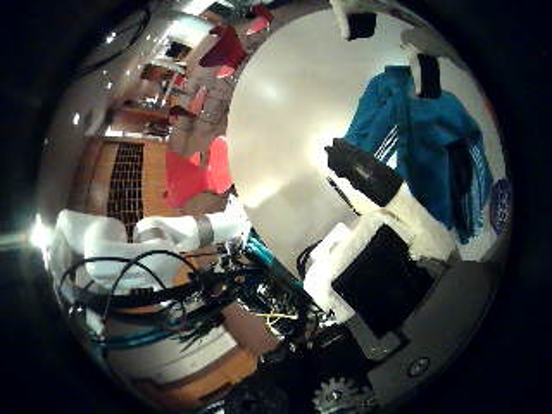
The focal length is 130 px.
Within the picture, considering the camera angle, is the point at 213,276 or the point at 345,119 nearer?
the point at 345,119

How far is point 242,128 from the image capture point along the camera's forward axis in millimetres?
339

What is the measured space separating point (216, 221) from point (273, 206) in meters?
0.20

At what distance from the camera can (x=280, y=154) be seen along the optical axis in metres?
0.27

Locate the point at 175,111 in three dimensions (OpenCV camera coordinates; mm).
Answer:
(-1099, -1020, 1008)

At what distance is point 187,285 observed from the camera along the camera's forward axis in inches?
7.81

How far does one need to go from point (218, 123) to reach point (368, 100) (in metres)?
2.16

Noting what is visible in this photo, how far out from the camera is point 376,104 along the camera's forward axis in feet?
0.40

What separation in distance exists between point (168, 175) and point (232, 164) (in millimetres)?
783

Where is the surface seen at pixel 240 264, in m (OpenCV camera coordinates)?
(-0.133, 0.237, 0.472)

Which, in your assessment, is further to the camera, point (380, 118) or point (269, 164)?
point (269, 164)

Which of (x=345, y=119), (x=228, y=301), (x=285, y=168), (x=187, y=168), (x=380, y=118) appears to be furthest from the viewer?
(x=187, y=168)

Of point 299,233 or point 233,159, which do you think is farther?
point 233,159

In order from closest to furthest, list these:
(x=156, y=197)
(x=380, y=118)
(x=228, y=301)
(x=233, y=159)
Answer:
(x=380, y=118)
(x=233, y=159)
(x=228, y=301)
(x=156, y=197)

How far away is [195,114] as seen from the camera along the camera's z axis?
1.33 metres

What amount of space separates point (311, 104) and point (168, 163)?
3.572ft

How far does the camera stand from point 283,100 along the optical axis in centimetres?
25.9

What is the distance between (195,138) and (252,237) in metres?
2.61

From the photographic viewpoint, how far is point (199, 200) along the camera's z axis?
2079 mm

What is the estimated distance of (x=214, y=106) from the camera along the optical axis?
1.82 metres

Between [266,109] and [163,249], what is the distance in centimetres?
39.3

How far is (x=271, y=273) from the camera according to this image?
40.0 centimetres

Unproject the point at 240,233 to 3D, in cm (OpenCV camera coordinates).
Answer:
(-11.7, 10.3, 43.5)
